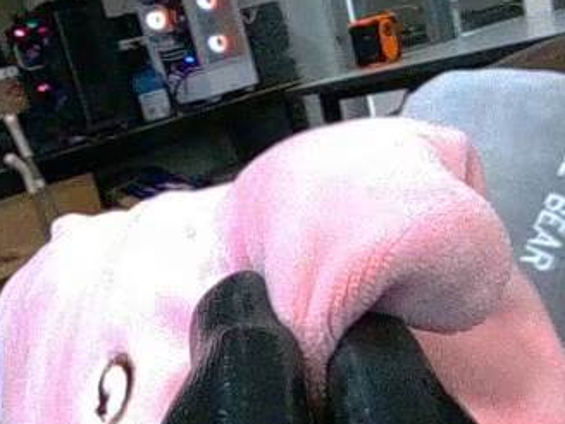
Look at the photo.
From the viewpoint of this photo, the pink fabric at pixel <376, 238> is 7.9cm away.
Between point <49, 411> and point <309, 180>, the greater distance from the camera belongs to point <49, 411>.
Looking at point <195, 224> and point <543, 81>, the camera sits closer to point <195, 224>.
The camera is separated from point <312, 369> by 7.8cm.
